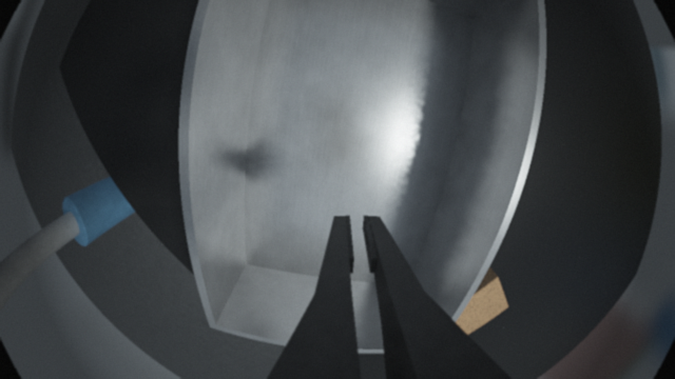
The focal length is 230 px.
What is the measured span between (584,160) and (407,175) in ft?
0.94

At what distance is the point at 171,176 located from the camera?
0.620 ft

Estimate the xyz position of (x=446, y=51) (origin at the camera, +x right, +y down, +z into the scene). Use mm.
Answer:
(91, -115, 151)

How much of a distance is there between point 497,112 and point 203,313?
2.22m

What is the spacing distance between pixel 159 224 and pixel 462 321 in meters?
0.35

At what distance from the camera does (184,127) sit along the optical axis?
92mm

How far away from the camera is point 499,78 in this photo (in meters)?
0.12

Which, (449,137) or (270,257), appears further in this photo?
(270,257)

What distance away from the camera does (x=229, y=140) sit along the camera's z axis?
0.467ft

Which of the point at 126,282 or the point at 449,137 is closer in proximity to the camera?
the point at 449,137

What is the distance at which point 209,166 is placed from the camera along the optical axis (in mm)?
120

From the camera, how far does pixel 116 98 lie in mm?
157

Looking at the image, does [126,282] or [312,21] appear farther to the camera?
[126,282]

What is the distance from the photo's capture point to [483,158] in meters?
0.14

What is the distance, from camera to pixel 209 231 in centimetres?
13.0

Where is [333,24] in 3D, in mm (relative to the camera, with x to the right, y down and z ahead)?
(-3, -128, 146)

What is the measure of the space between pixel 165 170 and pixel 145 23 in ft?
0.54

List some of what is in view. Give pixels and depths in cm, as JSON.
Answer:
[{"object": "bin", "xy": [352, 144], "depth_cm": 17.9}]
